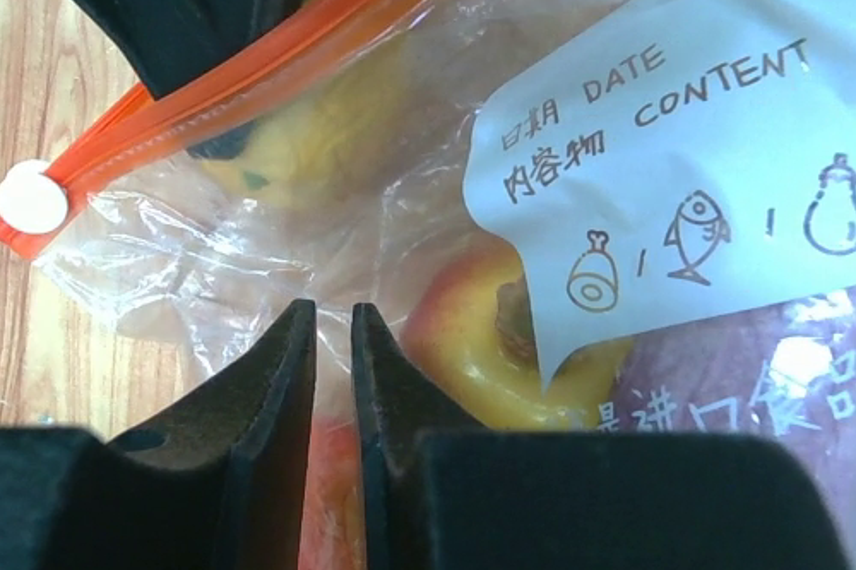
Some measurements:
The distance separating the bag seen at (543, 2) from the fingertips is 3.1in.
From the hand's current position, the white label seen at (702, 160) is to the right.
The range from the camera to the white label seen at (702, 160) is 3.6in.
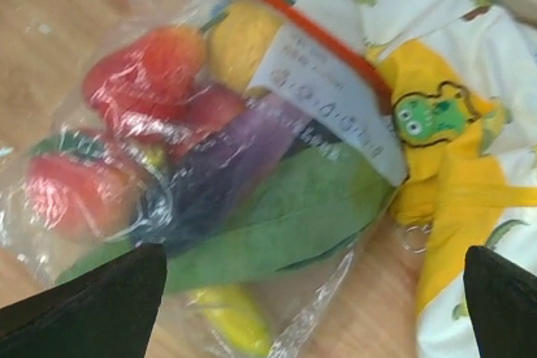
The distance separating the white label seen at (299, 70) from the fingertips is 7.5in.
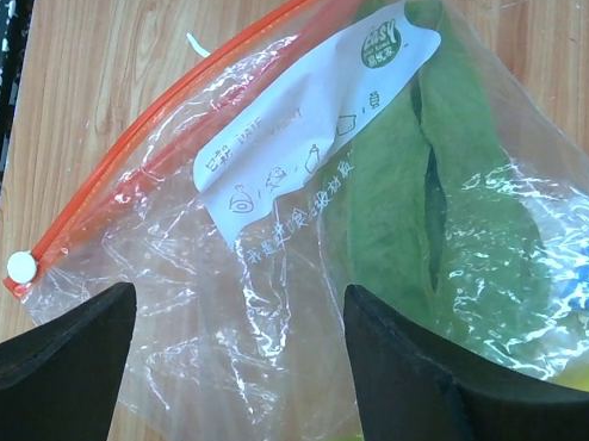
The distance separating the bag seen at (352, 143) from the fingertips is 3.5in.
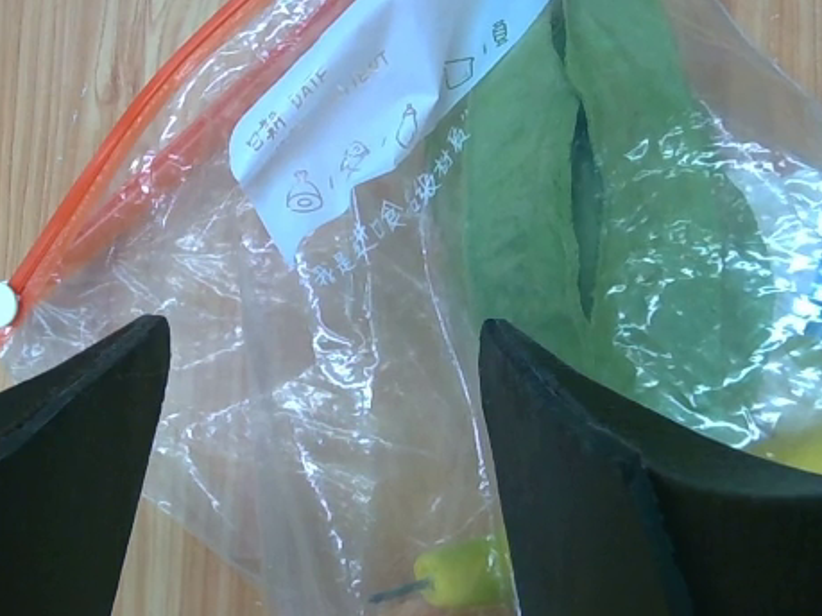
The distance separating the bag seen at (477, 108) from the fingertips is 3.3in.
